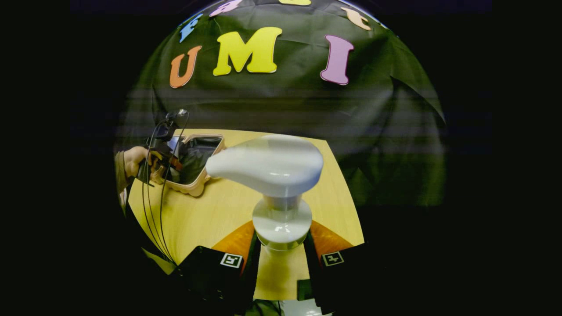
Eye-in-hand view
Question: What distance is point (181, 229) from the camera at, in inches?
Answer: 13.1

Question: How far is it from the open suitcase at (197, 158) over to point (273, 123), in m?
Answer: 0.463

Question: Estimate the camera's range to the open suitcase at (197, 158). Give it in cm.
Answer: 50.1

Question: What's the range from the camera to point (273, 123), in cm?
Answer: 76.9

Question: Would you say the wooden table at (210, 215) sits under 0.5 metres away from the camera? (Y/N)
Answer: Y

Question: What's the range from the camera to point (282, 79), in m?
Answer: 0.581

